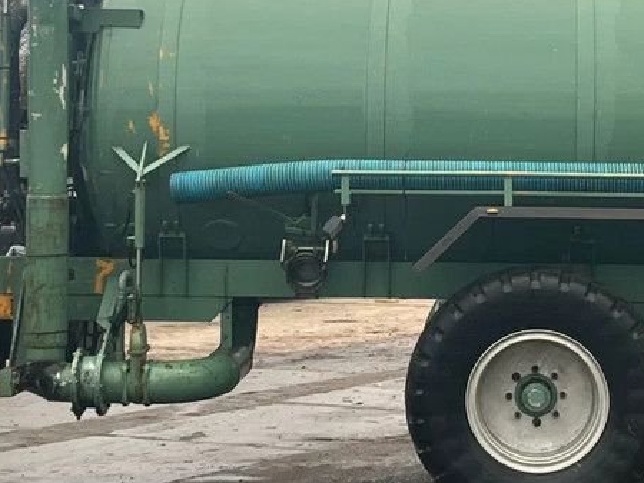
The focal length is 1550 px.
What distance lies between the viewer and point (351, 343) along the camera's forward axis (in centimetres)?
1961

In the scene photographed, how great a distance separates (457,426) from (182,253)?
6.04 ft

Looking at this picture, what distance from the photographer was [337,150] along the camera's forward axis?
8.27 m

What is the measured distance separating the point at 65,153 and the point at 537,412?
286 cm

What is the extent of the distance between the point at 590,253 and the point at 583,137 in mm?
644

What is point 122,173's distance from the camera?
8462 millimetres

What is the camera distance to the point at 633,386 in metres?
7.86

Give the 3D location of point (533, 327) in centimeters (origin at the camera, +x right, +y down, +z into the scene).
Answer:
(109, 45, 798)

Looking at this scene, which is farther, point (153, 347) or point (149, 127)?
point (153, 347)

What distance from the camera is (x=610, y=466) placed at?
7.89 metres

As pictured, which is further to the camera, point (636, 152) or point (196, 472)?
point (196, 472)

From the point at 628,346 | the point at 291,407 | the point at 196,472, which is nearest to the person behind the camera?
the point at 628,346

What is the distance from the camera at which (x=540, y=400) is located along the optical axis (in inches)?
316

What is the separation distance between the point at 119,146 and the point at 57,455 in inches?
134

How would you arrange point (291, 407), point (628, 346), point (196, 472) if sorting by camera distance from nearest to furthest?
point (628, 346) → point (196, 472) → point (291, 407)

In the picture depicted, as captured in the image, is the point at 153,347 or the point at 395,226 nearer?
the point at 395,226

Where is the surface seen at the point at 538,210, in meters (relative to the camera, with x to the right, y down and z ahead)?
(1.11, -0.16, 7.89)

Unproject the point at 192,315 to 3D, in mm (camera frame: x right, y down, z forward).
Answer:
(-709, 403, 8555)

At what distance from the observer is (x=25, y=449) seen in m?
11.3

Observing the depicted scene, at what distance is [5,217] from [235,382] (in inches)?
70.0

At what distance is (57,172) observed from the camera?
8345 mm

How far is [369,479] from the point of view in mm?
9881

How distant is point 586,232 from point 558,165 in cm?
43
